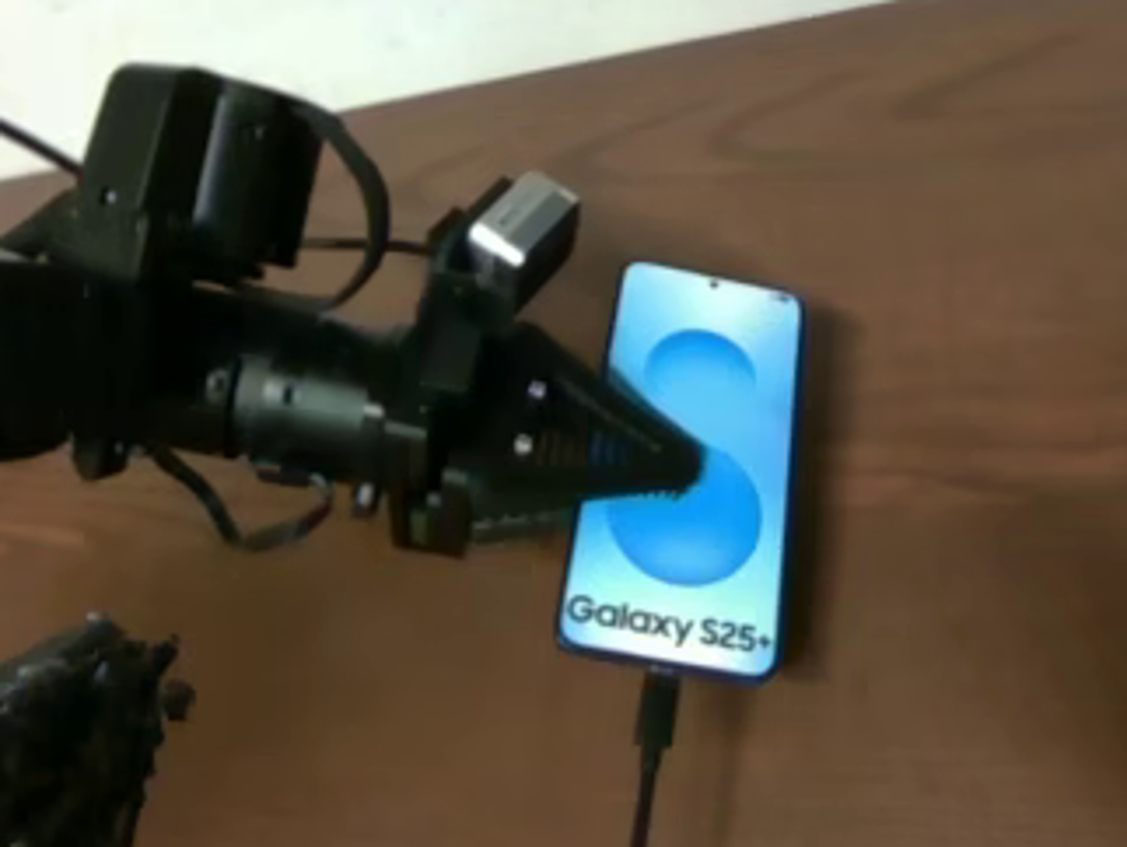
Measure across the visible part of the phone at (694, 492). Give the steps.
Actual size ~ 14.4 cm
Endpoints: (662, 667), (734, 282)
Apparent size = sqrt((734 - 662)**2 + (667 - 282)**2) = 392 px
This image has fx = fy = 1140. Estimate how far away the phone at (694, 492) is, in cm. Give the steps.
Depth = focal length * actual size / apparent size = 1140 * 14.4 / 392 = 41.9 cm
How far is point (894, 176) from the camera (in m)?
0.561
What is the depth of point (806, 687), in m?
0.398
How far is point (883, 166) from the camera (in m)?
0.568
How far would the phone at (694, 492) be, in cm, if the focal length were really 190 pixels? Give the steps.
Depth = focal length * actual size / apparent size = 190 * 14.4 / 392 = 7.0 cm
